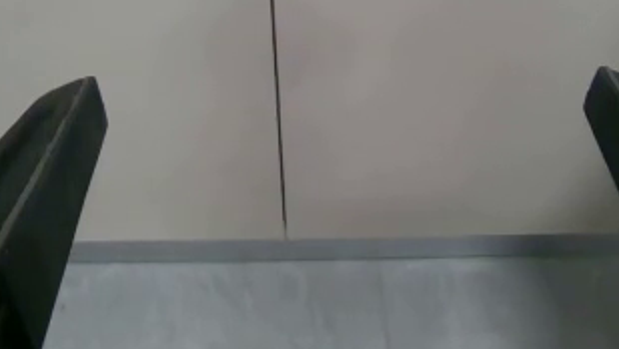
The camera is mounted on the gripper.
The point at (x=455, y=127) and the point at (x=163, y=289): how much farther off is the second one?
1. 38 cm
2. 18 cm
3. 80 cm
4. 9 cm
2
Depth-wise, which is further back, the point at (x=607, y=331) or the point at (x=207, y=57)?
1. the point at (x=207, y=57)
2. the point at (x=607, y=331)
2
Looking at this photo, what's the depth of the point at (x=513, y=329)?
1. 118 cm
2. 81 cm
2
Distance of the point at (x=371, y=31) from the lens?
1. 110 cm
2. 210 cm
3. 57 cm
3
Tell me the distance from the viewpoint to the point at (x=393, y=305).
1. 54 cm
2. 34 cm
3. 83 cm
4. 130 cm
3
Give an estimate of the distance between the point at (x=393, y=305) and the point at (x=607, y=331).
1. 48 cm
2. 14 cm
3. 26 cm
4. 89 cm
3
Could you tell me how far apart the point at (x=163, y=289) and the point at (x=207, y=57) really are?
1. 157 cm
2. 322 cm
3. 37 cm
4. 77 cm
3
